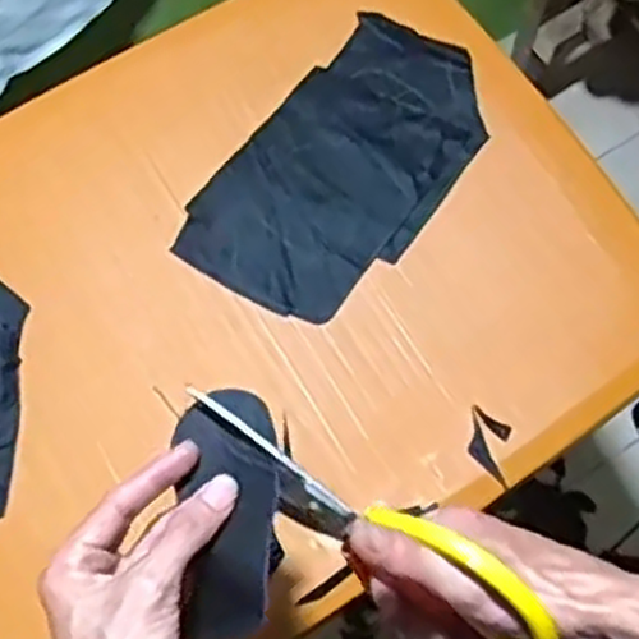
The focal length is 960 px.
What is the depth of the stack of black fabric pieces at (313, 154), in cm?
80.0
